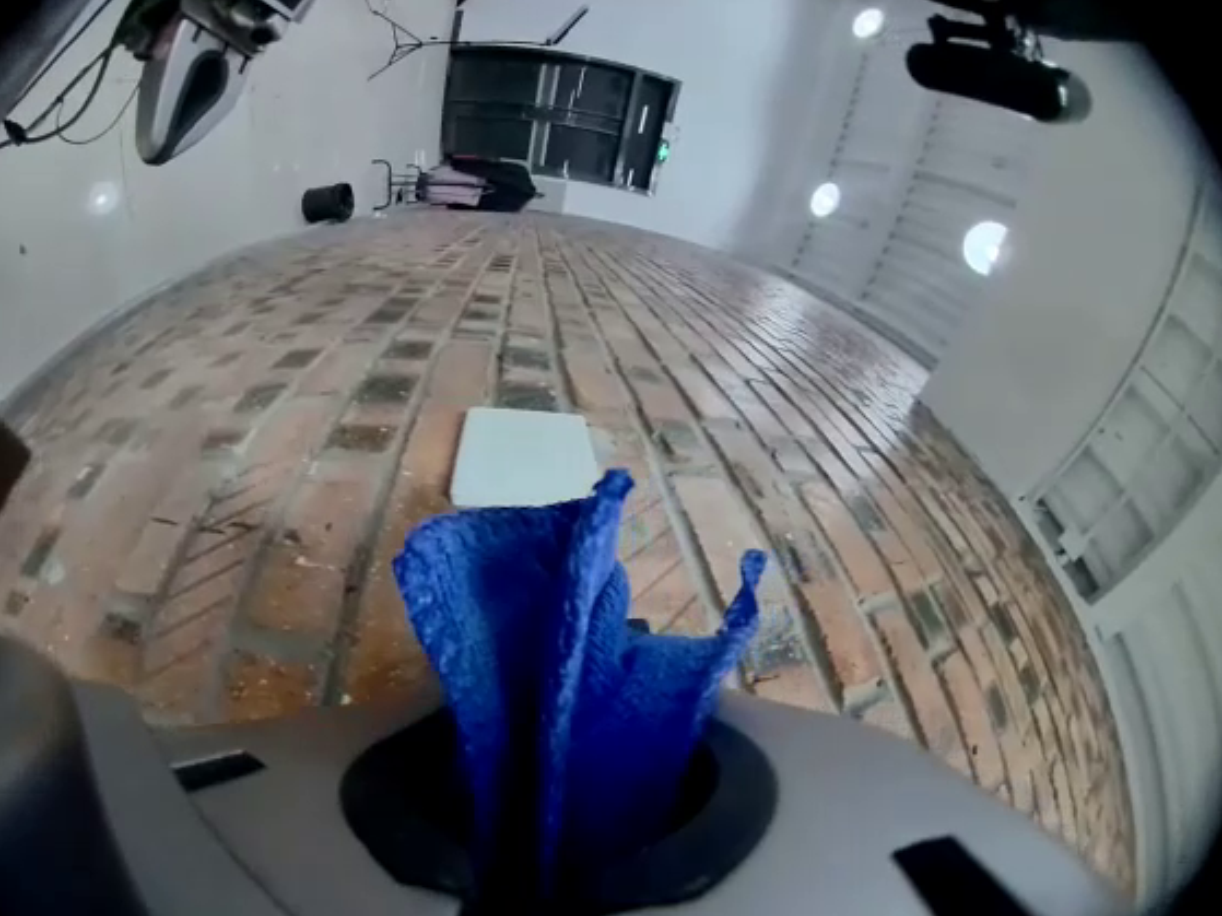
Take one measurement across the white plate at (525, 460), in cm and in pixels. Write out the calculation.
True span ≈ 8.9 cm
Edges: (455, 458), (595, 458)
Span in pixels = 595 − 455 = 140 px
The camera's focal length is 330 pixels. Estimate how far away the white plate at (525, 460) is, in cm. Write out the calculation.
Depth = focal length × true span ÷ span in pixels = 330 × 8.9 ÷ 140 = 21.0 cm
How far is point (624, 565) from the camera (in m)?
0.175
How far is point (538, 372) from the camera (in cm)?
30.0
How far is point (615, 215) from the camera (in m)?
3.119
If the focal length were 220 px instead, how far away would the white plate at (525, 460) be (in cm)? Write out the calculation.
Depth = focal length × true span ÷ span in pixels = 220 × 8.9 ÷ 140 = 14.0 cm
